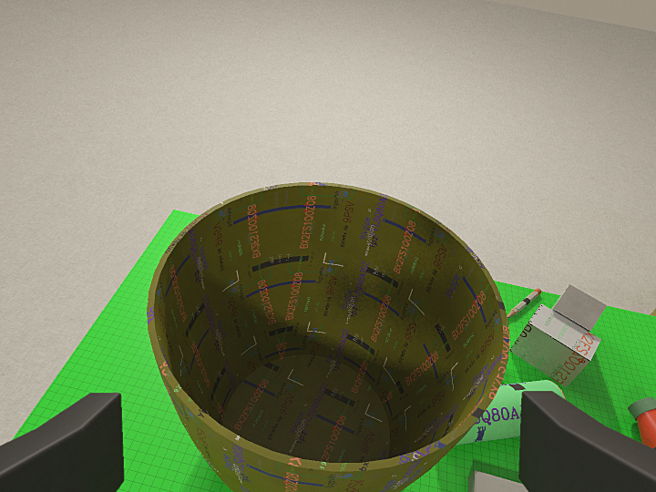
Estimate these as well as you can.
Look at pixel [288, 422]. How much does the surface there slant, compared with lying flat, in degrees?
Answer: 0 deg
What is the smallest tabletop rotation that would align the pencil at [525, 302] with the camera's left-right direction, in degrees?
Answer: 41 deg
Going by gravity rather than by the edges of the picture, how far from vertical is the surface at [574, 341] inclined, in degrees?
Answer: 90 deg
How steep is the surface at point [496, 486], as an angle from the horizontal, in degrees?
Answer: 0 deg
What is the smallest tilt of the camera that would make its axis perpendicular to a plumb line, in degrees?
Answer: 44 deg
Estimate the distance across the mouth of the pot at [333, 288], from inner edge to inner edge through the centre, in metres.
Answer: 0.243 m
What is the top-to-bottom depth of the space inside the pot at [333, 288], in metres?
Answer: 0.218 m
